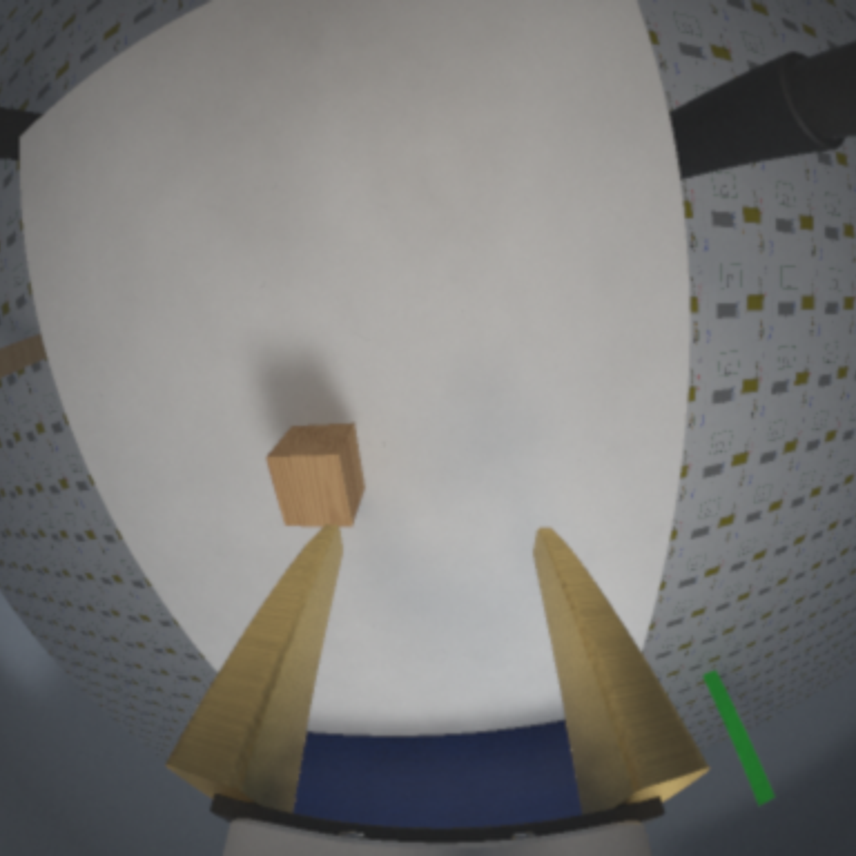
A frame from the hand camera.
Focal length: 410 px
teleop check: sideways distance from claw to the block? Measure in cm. Best guess: 7.5 cm left.
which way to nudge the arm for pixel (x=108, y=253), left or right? Confirmed: left.
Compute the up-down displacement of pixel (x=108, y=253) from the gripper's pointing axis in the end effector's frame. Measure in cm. Pixel (x=108, y=253) is 14.8 cm up.
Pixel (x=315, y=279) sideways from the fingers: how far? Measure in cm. Should be 7.9 cm left.
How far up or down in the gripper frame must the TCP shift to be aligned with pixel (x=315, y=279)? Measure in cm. Target offset 10.0 cm up.
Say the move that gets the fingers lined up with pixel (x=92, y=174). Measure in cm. Move 28.1 cm left and 22.0 cm up to align with pixel (x=92, y=174).
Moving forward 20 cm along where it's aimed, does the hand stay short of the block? Nope
